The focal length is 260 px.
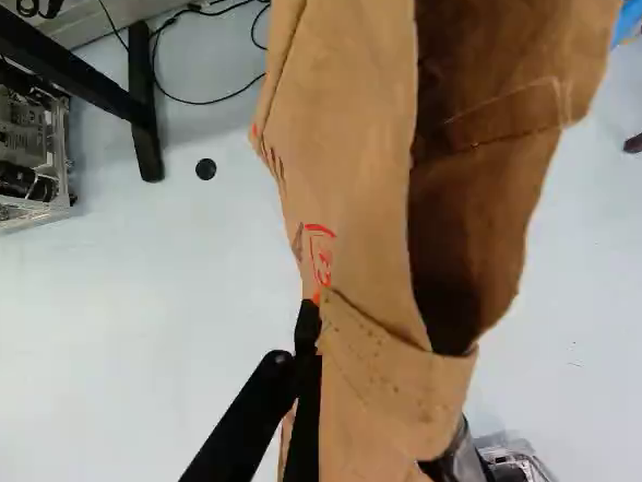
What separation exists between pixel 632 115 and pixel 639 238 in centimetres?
36.3

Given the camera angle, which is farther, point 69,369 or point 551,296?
point 69,369

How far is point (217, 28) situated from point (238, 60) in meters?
0.154

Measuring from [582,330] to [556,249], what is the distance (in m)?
0.241

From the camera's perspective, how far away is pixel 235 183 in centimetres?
89.3

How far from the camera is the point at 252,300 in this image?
85.0 cm

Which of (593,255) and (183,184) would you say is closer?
(593,255)

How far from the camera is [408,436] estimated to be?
92mm

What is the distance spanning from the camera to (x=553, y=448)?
66.0 centimetres

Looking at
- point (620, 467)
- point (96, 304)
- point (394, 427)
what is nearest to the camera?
point (394, 427)

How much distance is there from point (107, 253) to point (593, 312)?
155.6cm

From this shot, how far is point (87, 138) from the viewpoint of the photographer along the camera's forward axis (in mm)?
1019

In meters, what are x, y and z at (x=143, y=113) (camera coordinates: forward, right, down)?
(0.901, -0.576, -0.416)

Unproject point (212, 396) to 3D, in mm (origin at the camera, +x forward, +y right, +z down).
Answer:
(854, -348, 500)

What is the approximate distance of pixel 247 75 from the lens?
91.8 cm

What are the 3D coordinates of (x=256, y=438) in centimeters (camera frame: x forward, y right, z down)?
(10.0, -2.5, 7.6)

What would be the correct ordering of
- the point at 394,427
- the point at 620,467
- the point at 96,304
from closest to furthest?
the point at 394,427
the point at 620,467
the point at 96,304

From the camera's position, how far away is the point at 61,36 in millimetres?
1008

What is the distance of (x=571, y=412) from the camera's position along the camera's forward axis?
65.9 cm

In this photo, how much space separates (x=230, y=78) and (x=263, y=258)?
629 mm

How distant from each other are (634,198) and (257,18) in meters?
1.317

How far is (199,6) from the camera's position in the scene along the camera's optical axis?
98.0 centimetres
